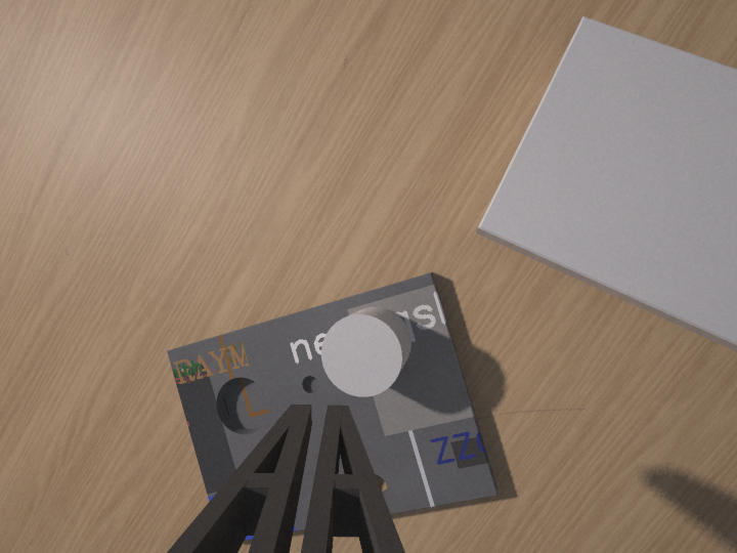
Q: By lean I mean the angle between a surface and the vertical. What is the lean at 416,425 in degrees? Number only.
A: 90
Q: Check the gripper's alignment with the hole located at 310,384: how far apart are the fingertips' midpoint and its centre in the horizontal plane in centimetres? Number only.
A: 4
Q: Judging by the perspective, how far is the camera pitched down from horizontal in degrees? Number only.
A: 78
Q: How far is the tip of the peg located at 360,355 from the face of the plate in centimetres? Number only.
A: 3
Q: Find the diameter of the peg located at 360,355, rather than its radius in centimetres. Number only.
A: 3
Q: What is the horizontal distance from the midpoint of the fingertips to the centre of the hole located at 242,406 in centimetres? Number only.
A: 8
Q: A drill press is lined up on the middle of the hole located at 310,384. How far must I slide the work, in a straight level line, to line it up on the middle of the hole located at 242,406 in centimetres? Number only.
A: 4
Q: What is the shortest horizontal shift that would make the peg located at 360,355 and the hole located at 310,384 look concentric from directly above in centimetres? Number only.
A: 4
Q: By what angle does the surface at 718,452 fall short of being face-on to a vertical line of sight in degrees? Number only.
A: 0
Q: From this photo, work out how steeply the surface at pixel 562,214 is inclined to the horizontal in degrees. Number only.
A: 0
